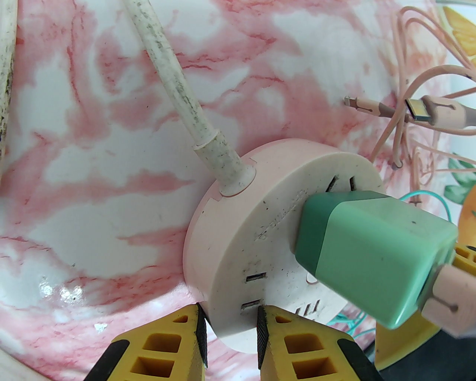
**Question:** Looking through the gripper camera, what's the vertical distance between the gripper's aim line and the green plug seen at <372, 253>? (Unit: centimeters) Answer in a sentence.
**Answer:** Looking through the wrist camera, the vertical separation between the gripper's forward line and the green plug seen at <372, 253> is 4.1 centimetres up.

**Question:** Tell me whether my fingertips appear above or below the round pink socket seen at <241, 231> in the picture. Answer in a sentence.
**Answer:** The fingertips appear below the round pink socket seen at <241, 231> in the picture.

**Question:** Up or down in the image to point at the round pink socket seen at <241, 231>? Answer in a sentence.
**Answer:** For pointing at the round pink socket seen at <241, 231>, the required shift in the wrist image is up.

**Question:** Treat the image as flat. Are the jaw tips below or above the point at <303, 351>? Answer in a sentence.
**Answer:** In the image, the jaw tips are above the point at <303, 351>.

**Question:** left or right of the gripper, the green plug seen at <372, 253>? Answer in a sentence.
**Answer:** Aligning the TCP with the green plug seen at <372, 253> requires a shift to the right.

